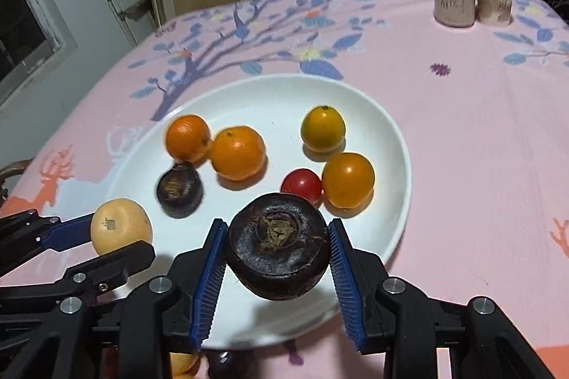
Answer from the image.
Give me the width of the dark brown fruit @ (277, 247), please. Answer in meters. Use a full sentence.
The width of the dark brown fruit @ (277, 247) is 0.04 m.
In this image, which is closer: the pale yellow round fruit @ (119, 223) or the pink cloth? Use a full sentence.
Of the two, the pale yellow round fruit @ (119, 223) and the pink cloth, the one nearest the camera is the pale yellow round fruit.
